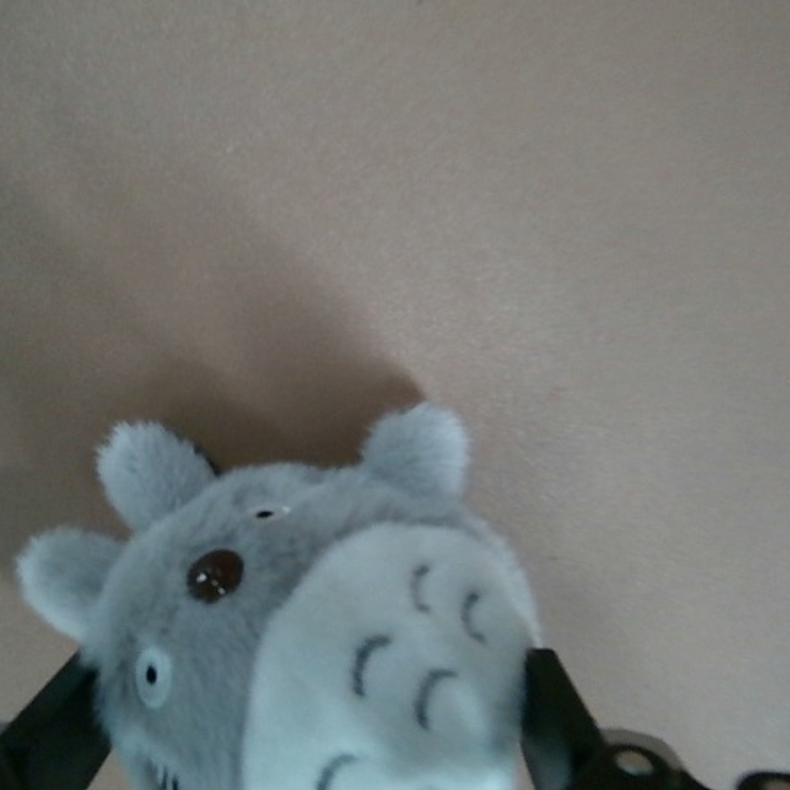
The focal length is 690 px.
Distance from the fingertips to the plush toy: 55 millimetres.
